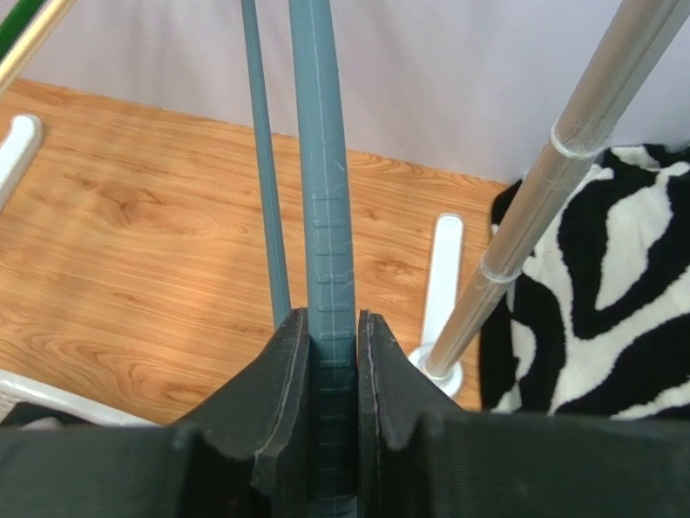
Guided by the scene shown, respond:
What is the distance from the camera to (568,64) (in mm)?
530

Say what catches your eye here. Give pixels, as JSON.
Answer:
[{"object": "grey-blue plastic hanger", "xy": [320, 146]}]

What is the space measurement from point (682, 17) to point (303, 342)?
16.3 cm

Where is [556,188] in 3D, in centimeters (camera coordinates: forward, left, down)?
(26.1, -9.7, -3.2)

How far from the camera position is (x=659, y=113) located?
1.835 ft

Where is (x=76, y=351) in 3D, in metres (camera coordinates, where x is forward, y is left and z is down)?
(0.560, 0.272, 0.094)

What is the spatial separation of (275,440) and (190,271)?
56.3cm

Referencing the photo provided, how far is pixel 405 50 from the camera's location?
0.560m

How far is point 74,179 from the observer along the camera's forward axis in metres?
0.663

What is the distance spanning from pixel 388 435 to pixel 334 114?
85 millimetres

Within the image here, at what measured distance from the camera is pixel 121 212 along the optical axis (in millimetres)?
643

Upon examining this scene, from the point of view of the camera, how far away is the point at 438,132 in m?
0.645

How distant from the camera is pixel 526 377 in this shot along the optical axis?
1.714 feet

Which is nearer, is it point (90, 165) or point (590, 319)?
point (590, 319)

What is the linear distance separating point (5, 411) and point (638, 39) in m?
0.513

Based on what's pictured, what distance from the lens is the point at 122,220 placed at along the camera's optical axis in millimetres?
638

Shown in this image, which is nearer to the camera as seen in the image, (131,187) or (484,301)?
(484,301)

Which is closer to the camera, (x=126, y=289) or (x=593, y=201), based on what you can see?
(x=593, y=201)
